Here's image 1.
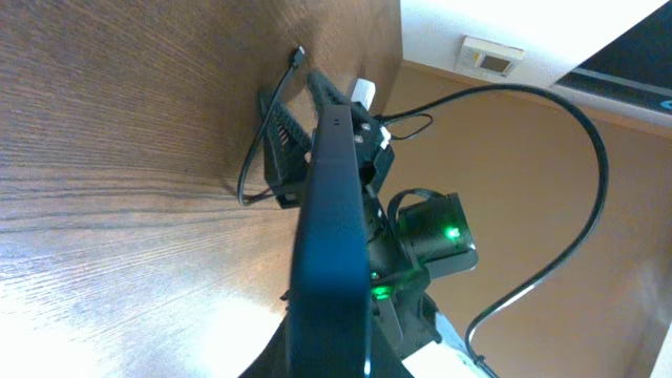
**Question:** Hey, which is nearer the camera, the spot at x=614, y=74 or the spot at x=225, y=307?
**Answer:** That's the spot at x=225, y=307.

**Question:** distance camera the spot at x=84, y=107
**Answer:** Somewhere near 15.1 cm.

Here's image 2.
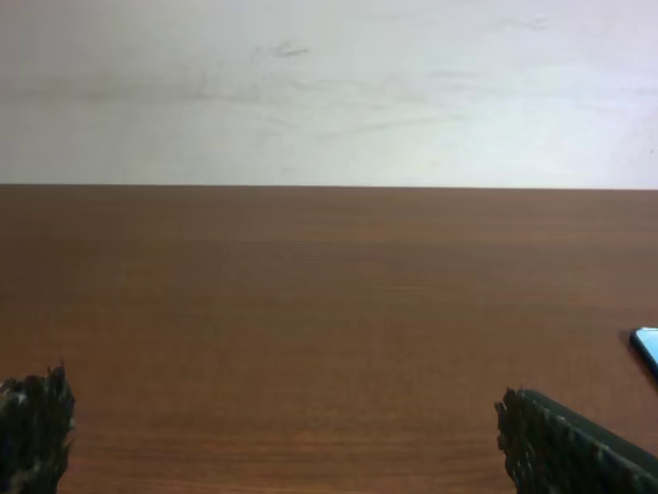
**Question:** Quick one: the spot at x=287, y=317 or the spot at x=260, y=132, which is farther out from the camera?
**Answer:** The spot at x=260, y=132 sits farther back.

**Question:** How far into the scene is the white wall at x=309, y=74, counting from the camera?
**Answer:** Its depth is about 54.7 cm.

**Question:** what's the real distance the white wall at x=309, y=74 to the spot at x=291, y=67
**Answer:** Approximately 2.2 cm.

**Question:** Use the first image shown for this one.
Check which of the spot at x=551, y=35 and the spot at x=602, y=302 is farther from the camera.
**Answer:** It's the spot at x=602, y=302.

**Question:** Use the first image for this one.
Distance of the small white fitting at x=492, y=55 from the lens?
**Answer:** Around 70.3 cm.

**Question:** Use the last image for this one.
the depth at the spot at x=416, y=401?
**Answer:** Approximately 31.2 cm.

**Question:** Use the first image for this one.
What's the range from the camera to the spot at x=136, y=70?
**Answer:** Estimated at 16.9 cm.

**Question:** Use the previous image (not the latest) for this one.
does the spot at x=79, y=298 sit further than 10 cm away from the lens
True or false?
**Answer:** true

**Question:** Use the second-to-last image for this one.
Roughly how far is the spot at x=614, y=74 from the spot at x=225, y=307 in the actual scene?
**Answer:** They're about 95.8 cm apart.

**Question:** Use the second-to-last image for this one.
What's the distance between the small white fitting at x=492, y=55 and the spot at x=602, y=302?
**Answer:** Approximately 63.1 cm.

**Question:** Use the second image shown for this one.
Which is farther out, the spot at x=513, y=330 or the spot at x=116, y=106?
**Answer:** I think the spot at x=116, y=106.

